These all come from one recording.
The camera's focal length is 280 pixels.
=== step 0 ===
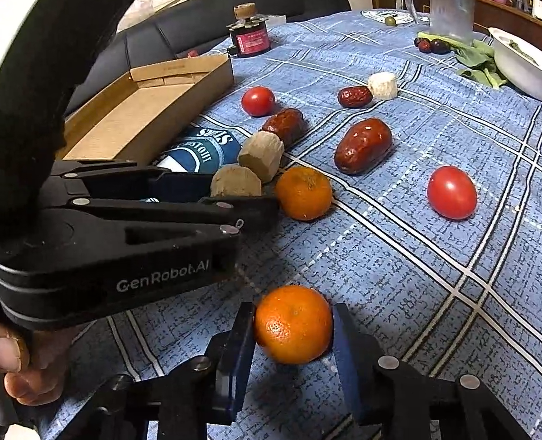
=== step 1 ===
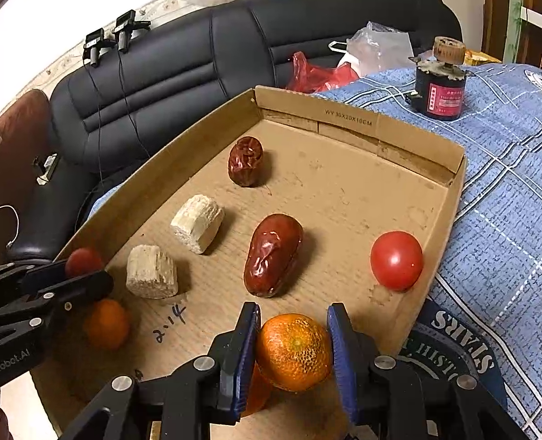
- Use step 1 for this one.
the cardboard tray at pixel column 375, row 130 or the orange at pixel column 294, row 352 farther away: the cardboard tray
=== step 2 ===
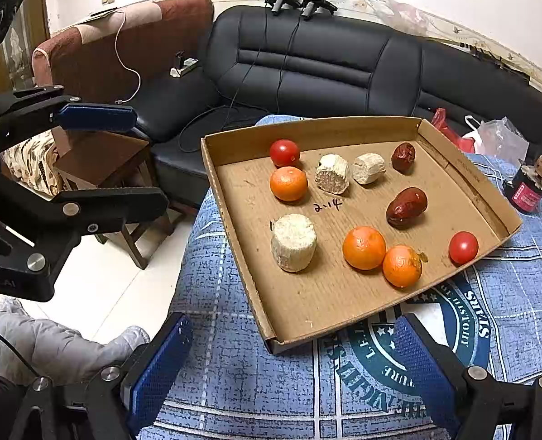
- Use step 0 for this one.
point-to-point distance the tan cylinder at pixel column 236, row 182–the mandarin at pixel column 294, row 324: 3.5 inches
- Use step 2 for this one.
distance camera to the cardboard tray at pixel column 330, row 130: 12.0 inches
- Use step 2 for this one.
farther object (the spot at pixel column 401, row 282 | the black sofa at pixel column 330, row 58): the black sofa at pixel column 330, row 58
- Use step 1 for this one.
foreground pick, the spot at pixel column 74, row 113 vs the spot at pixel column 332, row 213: the spot at pixel column 332, row 213
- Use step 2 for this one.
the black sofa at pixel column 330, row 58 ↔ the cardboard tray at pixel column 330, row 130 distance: 35.5 inches
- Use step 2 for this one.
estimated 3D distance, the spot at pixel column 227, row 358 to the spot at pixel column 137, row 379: 4.1 inches
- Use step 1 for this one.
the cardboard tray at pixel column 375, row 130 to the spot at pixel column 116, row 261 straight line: 9.0 inches
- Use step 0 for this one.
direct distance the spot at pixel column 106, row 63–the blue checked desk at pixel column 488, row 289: 53.1 inches
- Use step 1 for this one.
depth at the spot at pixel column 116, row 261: 7.7 inches
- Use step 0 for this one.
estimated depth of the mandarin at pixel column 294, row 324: 4.0 inches
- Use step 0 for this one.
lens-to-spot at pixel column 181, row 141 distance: 10.2 inches
